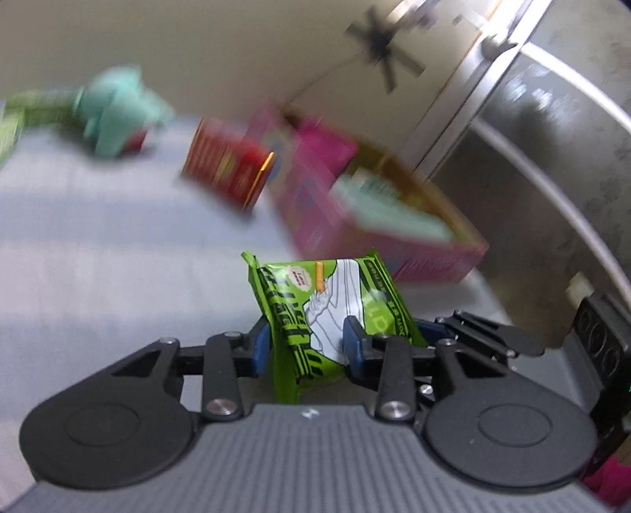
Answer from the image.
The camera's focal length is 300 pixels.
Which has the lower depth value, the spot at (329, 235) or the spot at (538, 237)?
the spot at (329, 235)
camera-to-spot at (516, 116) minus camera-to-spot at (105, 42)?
about 24.3 cm
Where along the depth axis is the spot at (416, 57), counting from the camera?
about 47.3 cm
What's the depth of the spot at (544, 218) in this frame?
about 45.7 cm
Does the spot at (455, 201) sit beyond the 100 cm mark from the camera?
no
